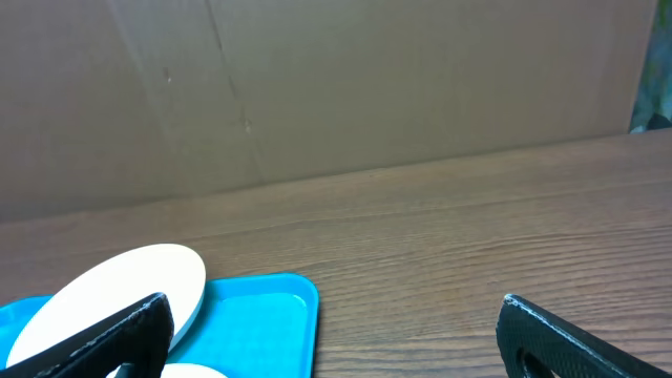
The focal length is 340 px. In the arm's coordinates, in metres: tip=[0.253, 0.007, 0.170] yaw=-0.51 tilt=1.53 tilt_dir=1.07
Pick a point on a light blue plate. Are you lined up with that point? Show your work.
Light blue plate: at (248, 339)
Going straight down, the gripper lands: below the picture
Offset right in the picture ≈ -0.115 m
Offset up in the picture ≈ 0.154 m
Picture right, in the arm's axes = (cos(yaw), sin(yaw)) = (cos(-0.51), sin(-0.51)) = (0.873, -0.488)
Picture up, in the arm's axes = (-sin(yaw), cos(yaw)) = (0.488, 0.873)
Move = offset right * picture right + offset up * picture up = -0.115 * (0.873, -0.488) + 0.154 * (0.488, 0.873) = (-0.025, 0.191) m
New position = tip + move = (0.253, 0.007) + (-0.025, 0.191) = (0.228, 0.198) m
Distance to move = sqrt((-0.025)^2 + 0.191^2) = 0.193 m
Lined up (within 0.02 m)? 0.193 >= 0.02, so no
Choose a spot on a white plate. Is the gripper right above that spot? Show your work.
White plate: at (162, 268)
Going straight down, the gripper lands: below the picture
Offset right in the picture ≈ -0.241 m
Offset up in the picture ≈ 0.253 m
Picture right, in the arm's axes = (cos(yaw), sin(yaw)) = (cos(-0.51), sin(-0.51)) = (0.873, -0.488)
Picture up, in the arm's axes = (-sin(yaw), cos(yaw)) = (0.488, 0.873)
Move = offset right * picture right + offset up * picture up = -0.241 * (0.873, -0.488) + 0.253 * (0.488, 0.873) = (-0.087, 0.338) m
New position = tip + move = (0.253, 0.007) + (-0.087, 0.338) = (0.166, 0.345) m
Distance to move = sqrt((-0.087)^2 + 0.338^2) = 0.349 m
Lined up (within 0.02 m)? 0.349 >= 0.02, so no
